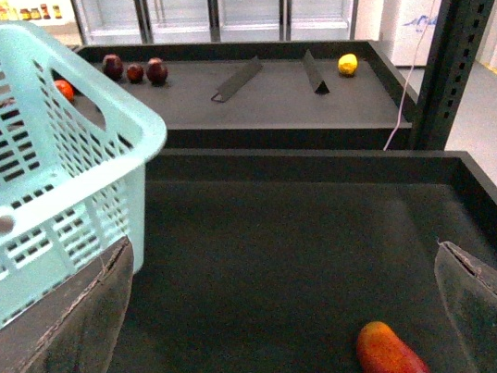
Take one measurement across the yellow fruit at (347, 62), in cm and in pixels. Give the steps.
Physical size ≈ 8.2 cm
Edge pixels: (347, 54), (347, 77)
Size in the image = 77 − 54 = 23 px
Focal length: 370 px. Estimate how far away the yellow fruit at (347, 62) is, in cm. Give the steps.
Distance = focal length × physical size / size in the image = 370 × 8.2 / 23 = 131.9 cm
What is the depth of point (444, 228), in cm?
68.5
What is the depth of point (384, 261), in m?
0.618
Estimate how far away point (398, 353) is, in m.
0.438
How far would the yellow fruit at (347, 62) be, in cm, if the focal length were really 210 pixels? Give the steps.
Distance = focal length × physical size / size in the image = 210 × 8.2 / 23 = 74.9 cm
